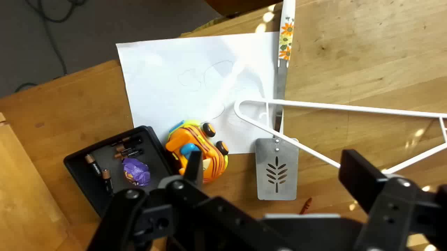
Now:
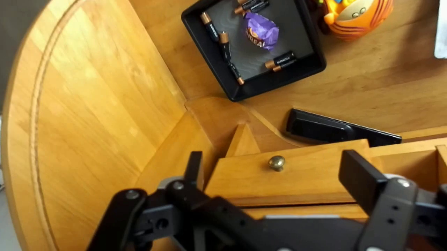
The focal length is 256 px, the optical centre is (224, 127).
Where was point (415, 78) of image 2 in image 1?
[256, 208]
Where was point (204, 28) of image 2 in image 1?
[88, 166]
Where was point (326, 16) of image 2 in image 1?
[180, 169]
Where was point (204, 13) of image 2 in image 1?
[88, 155]
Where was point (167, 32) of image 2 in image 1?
[53, 165]
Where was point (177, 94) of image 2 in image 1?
[58, 220]
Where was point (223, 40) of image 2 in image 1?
[105, 176]
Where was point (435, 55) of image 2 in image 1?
[258, 198]
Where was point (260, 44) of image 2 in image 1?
[135, 183]
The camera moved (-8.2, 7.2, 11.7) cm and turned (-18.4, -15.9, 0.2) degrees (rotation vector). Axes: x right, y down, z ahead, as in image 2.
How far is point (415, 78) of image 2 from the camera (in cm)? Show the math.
Same point in image 1: (256, 208)
Lens distortion: small
With the camera's turn undone = (256, 208) rotated by (18.4, 15.9, -0.2) degrees = (330, 125)
Shift in x = 330 − 415 = -85 px
Pixels from centre = 330 − 224 = 106 px
Depth = (focal length × move right − pixels from centre × move ahead) ÷ shift = (256 × (-8.2) − 106 × 11.7) ÷ (-85) = (-2099.2 − 1240.2) ÷ (-85) = -3339.4 ÷ (-85) = 39.3 cm
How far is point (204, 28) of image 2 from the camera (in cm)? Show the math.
Same point in image 1: (88, 166)
Lens distortion: small
With the camera's turn undone = (88, 166) rotated by (18.4, 15.9, -0.2) degrees = (169, 83)
Shift in y = 83 − 28 = 55 px
Pixels from centre = 83 − 127 = -44 px
Depth = (focal length × move down − pixels from centre × move ahead) ÷ shift = (256 × 7.2 − (-44) × 11.7) ÷ 55 = (1843.2 − (-514.8)) ÷ 55 = 2358 ÷ 55 = 42.9 cm
